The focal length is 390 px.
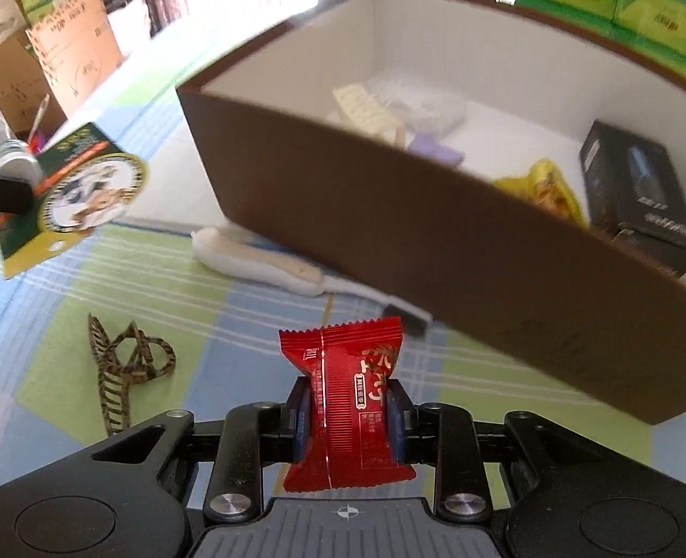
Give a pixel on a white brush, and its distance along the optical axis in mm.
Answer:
(263, 259), 263 mm

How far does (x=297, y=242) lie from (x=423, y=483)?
165 mm

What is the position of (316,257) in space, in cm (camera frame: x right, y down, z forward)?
(-1.7, -1.4, 26.3)

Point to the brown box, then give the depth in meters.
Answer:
[456,222], 0.164 meters

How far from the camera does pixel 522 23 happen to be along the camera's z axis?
26.9 cm

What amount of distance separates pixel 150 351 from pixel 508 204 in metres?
0.23

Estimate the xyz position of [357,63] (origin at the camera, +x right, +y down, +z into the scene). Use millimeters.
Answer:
(14, -213, 356)

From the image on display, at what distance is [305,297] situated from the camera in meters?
0.26

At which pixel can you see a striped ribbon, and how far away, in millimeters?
(127, 367), 234 millimeters

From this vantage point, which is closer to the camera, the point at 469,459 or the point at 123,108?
the point at 469,459

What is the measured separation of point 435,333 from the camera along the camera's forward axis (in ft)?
0.78

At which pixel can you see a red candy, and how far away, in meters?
(349, 404), 0.131 meters

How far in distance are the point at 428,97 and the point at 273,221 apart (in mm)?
196

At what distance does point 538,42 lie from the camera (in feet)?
0.90

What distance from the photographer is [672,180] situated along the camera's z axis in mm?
239

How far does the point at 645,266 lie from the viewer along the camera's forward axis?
11.8 cm

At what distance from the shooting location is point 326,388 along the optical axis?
13.4cm

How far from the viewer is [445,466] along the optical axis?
0.221 feet

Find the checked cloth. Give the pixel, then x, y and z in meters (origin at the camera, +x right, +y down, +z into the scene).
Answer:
(220, 318), at (-0.080, 0.026, 0.254)

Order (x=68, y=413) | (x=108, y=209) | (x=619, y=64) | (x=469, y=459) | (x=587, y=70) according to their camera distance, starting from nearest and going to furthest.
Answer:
1. (x=469, y=459)
2. (x=108, y=209)
3. (x=68, y=413)
4. (x=619, y=64)
5. (x=587, y=70)

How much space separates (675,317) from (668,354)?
0.096 feet

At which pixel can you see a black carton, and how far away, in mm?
[640, 195], 229 mm

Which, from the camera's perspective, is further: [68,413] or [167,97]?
[167,97]
